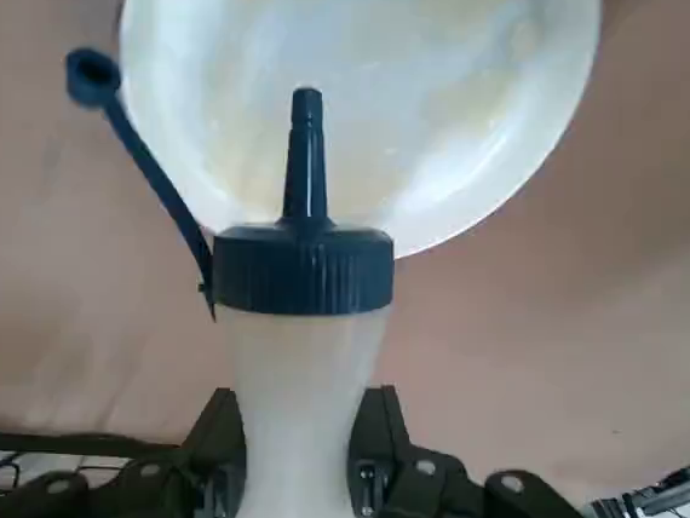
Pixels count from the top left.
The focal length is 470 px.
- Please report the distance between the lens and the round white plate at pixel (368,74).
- Approximately 19.6 cm.
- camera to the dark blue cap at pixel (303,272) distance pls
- Close to 9.5 cm.
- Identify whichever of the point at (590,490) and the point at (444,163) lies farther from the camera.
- It's the point at (590,490).
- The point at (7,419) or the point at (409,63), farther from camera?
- It's the point at (7,419).
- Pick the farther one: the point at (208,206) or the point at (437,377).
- The more distant is the point at (437,377).
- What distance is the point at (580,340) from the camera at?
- It's roughly 39.1 cm from the lens.
